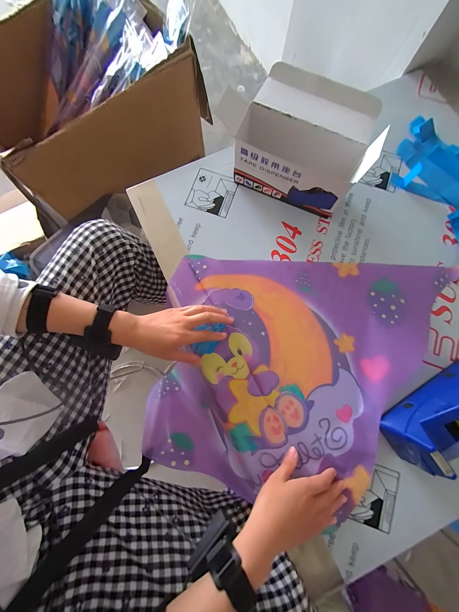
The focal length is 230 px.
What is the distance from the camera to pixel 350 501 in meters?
0.37

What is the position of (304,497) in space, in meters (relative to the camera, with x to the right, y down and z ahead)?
(0.105, 0.268, 0.315)

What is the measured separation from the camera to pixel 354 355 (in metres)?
0.41

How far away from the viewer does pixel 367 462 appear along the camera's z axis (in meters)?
0.38

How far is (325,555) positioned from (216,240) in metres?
0.59

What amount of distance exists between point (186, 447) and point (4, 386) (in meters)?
0.30

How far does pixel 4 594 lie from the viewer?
9.35 inches

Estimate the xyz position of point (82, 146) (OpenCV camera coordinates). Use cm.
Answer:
(-38.6, -41.8, 59.0)

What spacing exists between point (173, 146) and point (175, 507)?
874mm

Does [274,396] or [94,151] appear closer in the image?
[274,396]

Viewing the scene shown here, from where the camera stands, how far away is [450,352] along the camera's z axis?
41.9 cm

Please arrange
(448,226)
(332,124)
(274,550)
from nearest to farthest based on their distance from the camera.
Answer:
(274,550)
(332,124)
(448,226)

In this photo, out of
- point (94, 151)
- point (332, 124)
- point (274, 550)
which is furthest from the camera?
point (94, 151)

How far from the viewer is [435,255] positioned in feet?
1.48

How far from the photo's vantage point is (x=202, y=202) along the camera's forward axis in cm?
46.9

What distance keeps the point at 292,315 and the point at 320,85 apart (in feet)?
1.29

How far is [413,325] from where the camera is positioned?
41.5 centimetres

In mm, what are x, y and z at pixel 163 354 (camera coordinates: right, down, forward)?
(-106, 78, 363)

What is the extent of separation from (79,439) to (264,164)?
53.9 cm

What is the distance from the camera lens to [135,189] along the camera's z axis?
47.5cm

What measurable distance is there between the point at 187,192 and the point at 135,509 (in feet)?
1.83

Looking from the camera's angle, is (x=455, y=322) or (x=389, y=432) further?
(x=455, y=322)
